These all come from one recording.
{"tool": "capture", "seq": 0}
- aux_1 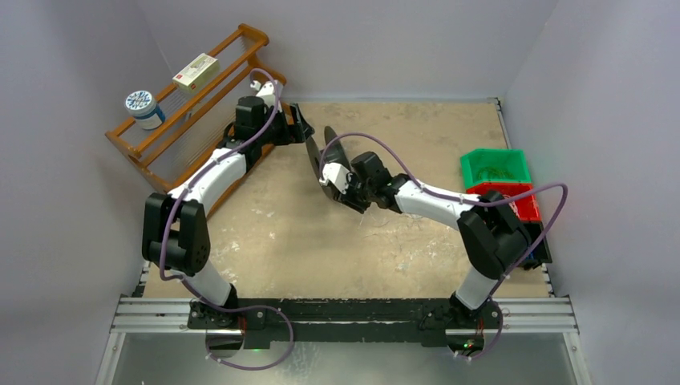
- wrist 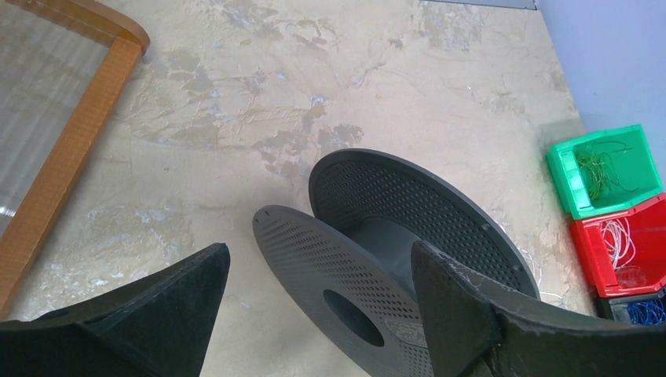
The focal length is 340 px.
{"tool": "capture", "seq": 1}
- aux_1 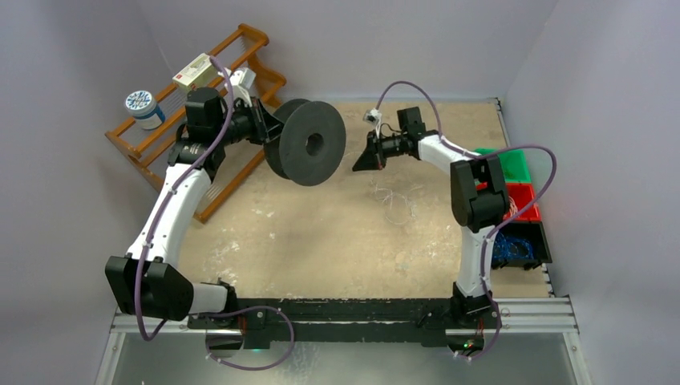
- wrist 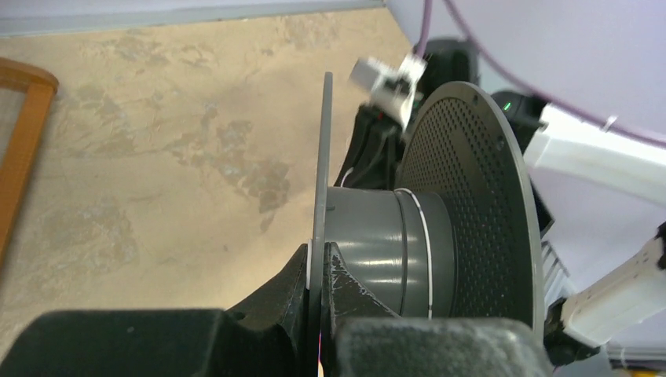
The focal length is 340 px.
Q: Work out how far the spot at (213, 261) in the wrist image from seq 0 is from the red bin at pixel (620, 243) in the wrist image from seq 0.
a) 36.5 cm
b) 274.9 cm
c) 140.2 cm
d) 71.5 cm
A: d) 71.5 cm
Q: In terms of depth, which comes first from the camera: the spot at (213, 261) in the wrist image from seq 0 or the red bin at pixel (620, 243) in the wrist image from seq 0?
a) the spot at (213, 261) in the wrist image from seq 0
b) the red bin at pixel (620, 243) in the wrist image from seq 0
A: a) the spot at (213, 261) in the wrist image from seq 0
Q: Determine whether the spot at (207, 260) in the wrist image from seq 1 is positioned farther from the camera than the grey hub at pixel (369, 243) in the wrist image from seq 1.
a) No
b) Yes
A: b) Yes
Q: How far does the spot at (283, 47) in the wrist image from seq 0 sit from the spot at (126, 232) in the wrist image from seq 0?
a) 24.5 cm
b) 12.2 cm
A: a) 24.5 cm
